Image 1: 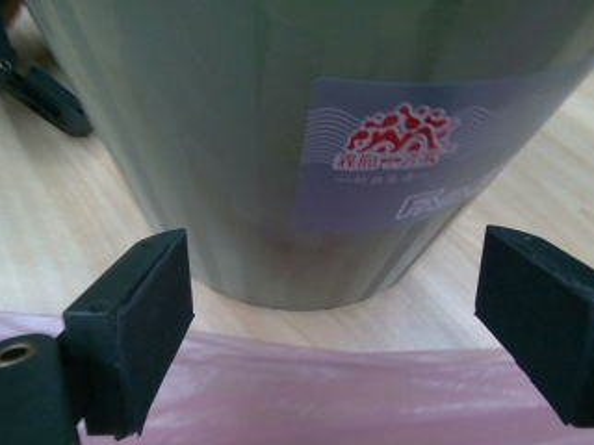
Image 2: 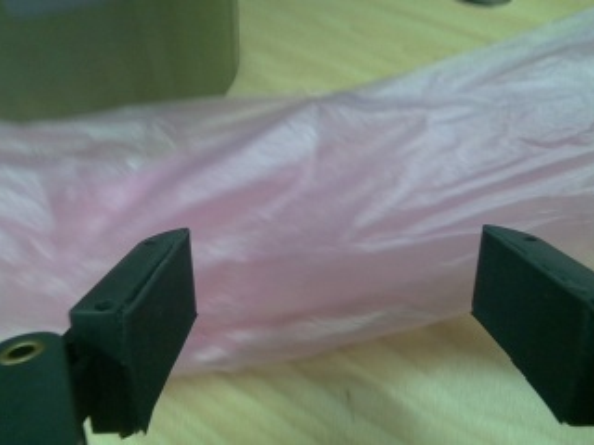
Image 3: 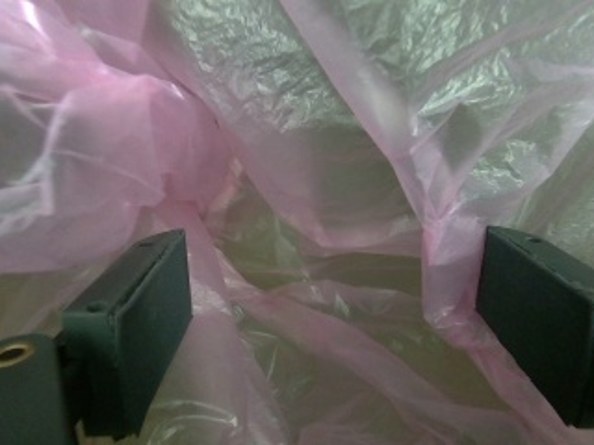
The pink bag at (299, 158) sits 10.1 centimetres from the camera.
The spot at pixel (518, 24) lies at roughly 7.9 centimetres from the camera.
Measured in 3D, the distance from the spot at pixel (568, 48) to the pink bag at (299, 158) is 6.1 centimetres.
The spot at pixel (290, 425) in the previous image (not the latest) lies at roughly 12.5 centimetres from the camera.
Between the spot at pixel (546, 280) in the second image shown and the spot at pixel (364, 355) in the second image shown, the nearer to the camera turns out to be the spot at pixel (546, 280) in the second image shown.
